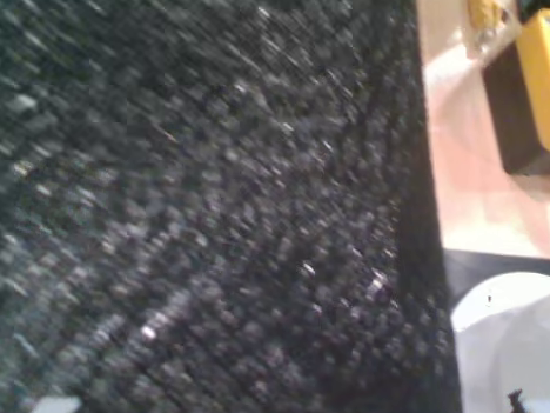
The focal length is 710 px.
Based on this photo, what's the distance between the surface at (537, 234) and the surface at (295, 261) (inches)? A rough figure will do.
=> Approx. 8 in
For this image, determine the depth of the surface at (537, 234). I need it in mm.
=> Approx. 389 mm
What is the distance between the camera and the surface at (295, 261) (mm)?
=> Approx. 242 mm
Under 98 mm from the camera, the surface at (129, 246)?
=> No
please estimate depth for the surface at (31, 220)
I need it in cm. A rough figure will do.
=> Approx. 22 cm
